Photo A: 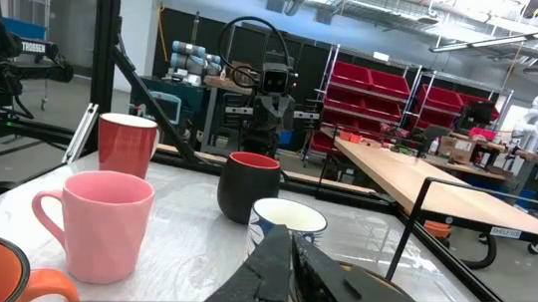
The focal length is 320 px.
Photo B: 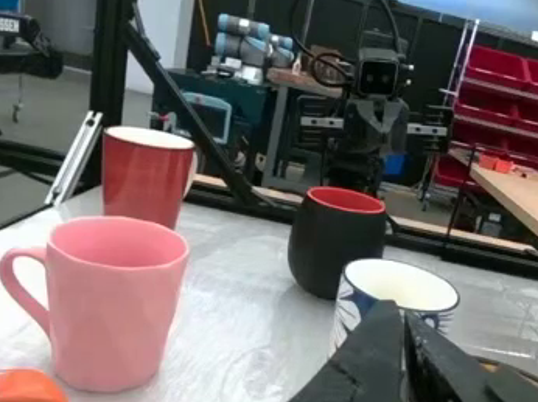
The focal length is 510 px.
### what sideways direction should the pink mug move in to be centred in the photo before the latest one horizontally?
right

